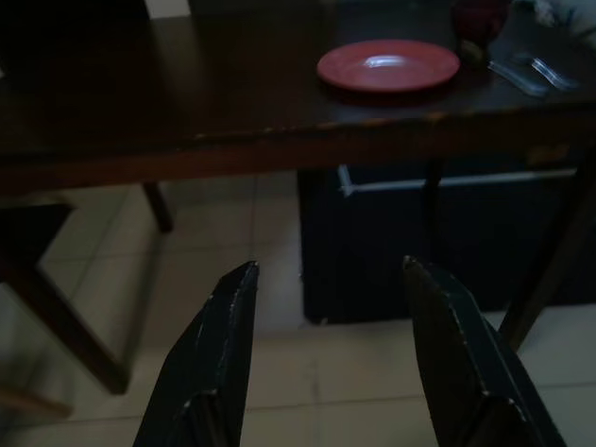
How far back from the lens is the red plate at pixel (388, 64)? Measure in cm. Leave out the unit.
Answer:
55.6
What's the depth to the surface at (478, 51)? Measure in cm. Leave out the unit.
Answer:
55.1
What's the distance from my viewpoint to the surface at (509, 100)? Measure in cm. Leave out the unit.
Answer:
45.7
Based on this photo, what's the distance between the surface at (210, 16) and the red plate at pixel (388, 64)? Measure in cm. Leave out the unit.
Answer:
57.1
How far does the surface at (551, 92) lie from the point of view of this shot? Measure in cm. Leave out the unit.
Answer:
46.1
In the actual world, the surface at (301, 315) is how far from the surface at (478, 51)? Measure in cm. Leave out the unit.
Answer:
71.6
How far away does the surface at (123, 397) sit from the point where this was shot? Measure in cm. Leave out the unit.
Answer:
88.5
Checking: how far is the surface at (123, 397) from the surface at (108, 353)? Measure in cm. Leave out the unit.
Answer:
13.2
